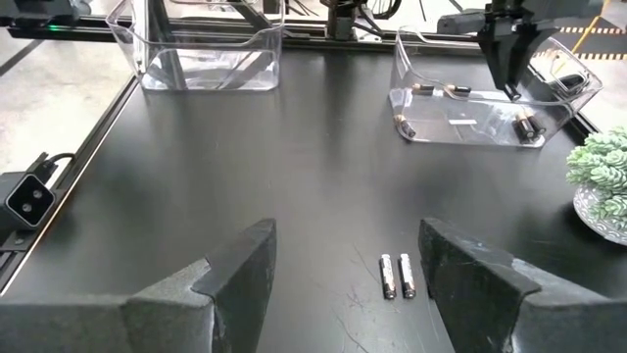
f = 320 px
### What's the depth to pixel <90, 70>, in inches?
80.0

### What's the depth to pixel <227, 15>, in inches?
26.6

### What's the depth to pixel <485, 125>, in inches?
20.3

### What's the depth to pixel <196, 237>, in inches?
13.5

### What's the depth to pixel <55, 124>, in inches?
65.5

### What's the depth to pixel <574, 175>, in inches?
14.2

